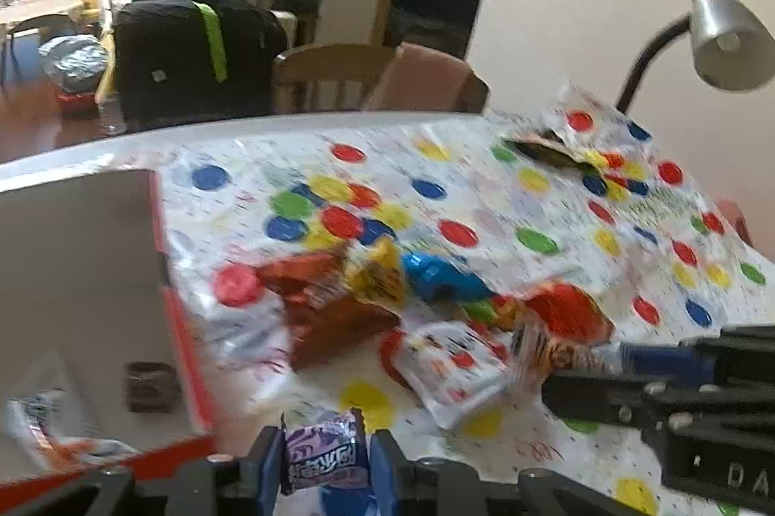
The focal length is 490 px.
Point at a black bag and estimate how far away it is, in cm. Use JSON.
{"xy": [190, 58], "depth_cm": 161.5}
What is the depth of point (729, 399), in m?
0.101
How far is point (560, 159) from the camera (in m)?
0.662
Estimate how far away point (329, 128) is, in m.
0.623
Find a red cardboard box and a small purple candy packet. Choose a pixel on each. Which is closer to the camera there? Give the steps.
Red cardboard box: at (184, 332), depth ≈ 22.5 cm
Small purple candy packet: at (321, 457), depth ≈ 14.3 cm
Compare the depths: 14.3 < 22.5
Closer: small purple candy packet
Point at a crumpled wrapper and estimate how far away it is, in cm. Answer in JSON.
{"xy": [446, 279], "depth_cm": 37.4}
